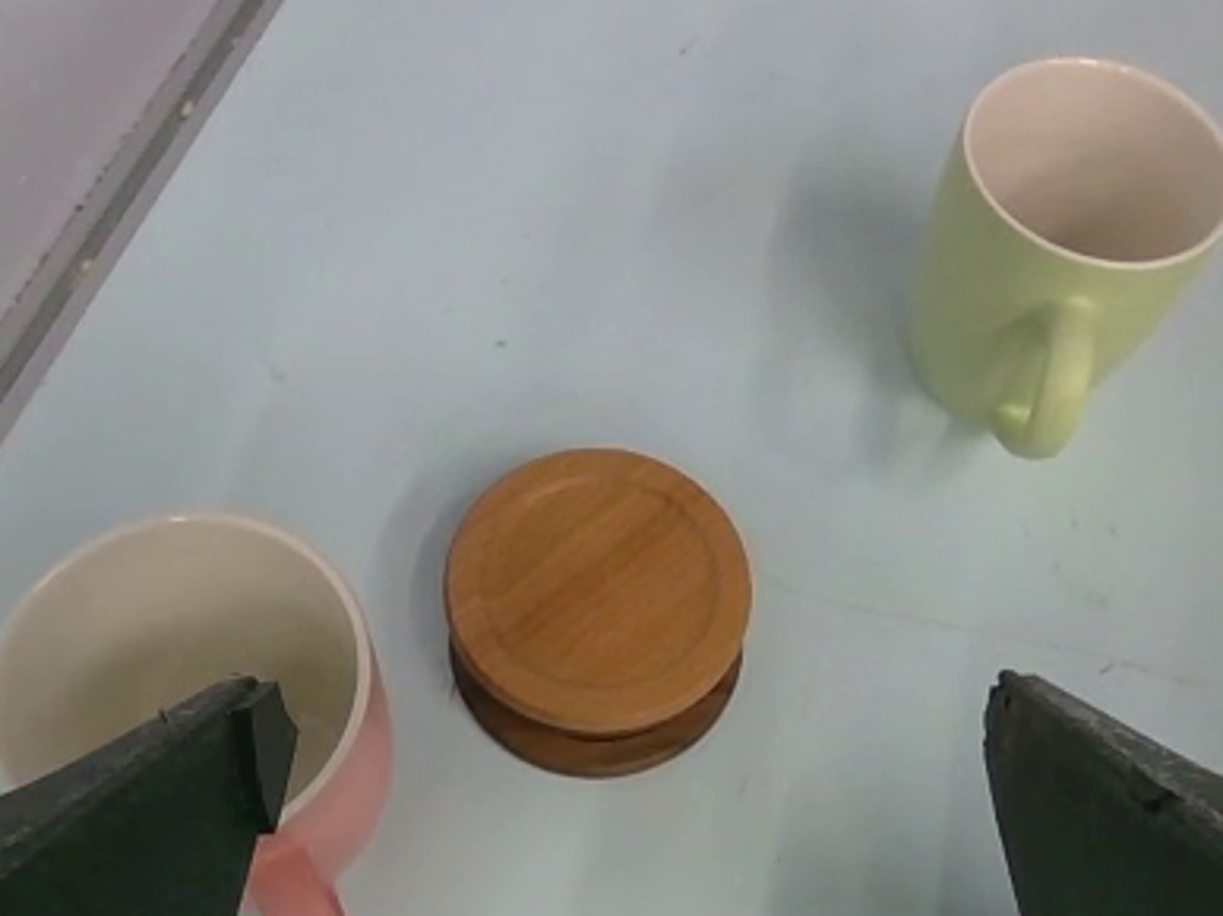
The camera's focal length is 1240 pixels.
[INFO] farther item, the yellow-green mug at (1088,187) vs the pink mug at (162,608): yellow-green mug
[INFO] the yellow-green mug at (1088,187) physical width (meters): 0.076
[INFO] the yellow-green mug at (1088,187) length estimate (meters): 0.117
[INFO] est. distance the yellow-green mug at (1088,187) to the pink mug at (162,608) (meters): 0.309
